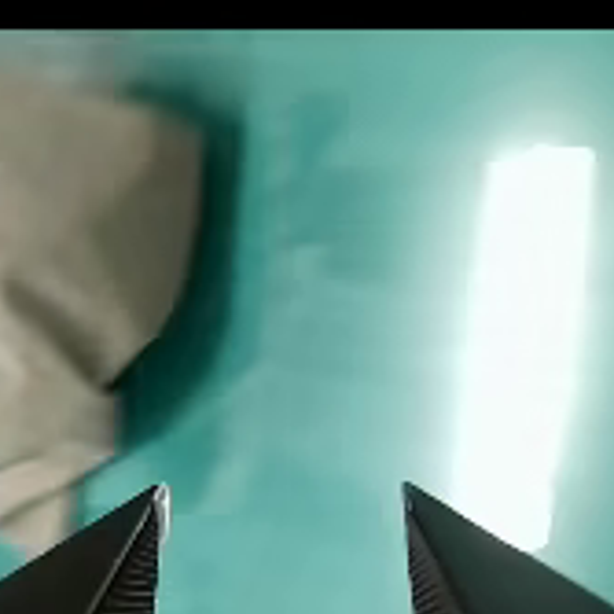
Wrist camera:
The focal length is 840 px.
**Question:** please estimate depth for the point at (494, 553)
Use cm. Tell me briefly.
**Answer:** Close to 13.0 cm.

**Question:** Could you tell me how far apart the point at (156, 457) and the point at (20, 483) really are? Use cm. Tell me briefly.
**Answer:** Close to 12.5 cm.

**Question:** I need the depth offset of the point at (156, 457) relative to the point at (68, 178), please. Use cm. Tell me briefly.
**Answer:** Around 7.7 cm deeper.

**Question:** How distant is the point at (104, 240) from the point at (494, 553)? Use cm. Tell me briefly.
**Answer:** Estimated: 27.6 cm.

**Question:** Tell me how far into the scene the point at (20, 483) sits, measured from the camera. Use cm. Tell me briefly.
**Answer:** I'd say 50.7 cm.

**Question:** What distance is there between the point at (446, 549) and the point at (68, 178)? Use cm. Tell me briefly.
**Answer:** Looks like 27.6 cm.

